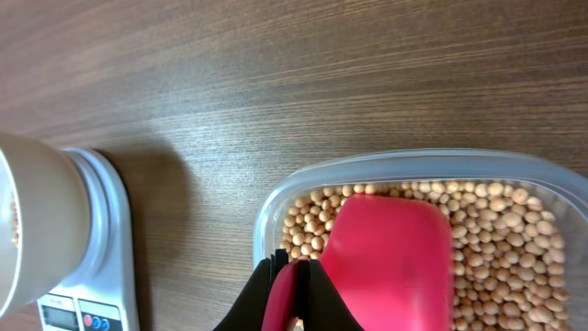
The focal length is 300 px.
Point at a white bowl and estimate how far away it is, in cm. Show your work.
Pixel: (39, 174)
Endpoints: (45, 145), (45, 293)
Apparent size = 293 - 145 = 148 px
Actual size ~ 12.5 cm
Distance from the camera = focal length * actual size / apparent size = 300 * 12.5 / 148 = 25.3 cm
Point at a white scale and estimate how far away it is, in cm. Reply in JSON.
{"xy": [90, 303], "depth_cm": 30.7}
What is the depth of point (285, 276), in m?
0.081
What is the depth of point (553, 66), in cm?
17.1
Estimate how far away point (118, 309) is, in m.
0.289
